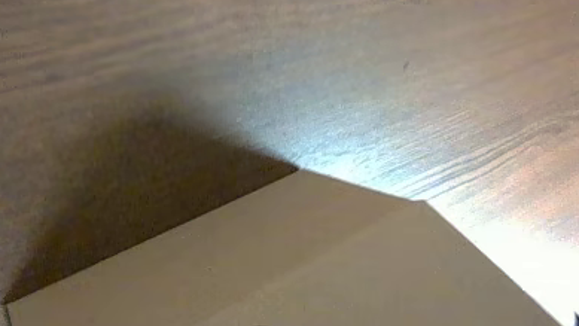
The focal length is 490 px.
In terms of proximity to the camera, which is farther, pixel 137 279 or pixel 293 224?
pixel 293 224

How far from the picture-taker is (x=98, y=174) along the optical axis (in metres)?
0.251

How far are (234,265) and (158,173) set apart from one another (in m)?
0.075

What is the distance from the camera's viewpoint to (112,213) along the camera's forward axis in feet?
0.847

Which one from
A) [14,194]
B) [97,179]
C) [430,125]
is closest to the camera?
[14,194]

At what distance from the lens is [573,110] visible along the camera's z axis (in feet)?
1.772

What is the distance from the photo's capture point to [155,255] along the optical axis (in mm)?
254

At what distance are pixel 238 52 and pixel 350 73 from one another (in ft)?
0.293

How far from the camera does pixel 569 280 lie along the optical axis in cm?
61.7

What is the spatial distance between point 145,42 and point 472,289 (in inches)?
7.85

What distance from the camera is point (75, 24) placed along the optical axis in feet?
0.763

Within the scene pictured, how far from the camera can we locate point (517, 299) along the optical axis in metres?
0.201

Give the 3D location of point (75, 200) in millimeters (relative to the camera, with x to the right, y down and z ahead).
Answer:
(-110, 19, 246)

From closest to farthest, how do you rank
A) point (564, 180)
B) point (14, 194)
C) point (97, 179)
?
point (14, 194) < point (97, 179) < point (564, 180)

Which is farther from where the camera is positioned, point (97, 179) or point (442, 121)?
point (442, 121)

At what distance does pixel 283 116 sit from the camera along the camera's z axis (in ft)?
1.027

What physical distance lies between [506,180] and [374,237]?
30.4cm

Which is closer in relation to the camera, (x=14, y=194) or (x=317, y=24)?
(x=14, y=194)

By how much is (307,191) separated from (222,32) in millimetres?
106

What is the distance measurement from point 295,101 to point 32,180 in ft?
0.527

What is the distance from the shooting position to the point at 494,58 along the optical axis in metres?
0.435

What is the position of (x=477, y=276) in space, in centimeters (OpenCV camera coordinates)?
(8.3, 5.0, 21.3)

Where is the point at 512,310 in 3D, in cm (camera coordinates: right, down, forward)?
(9.2, 6.1, 19.7)
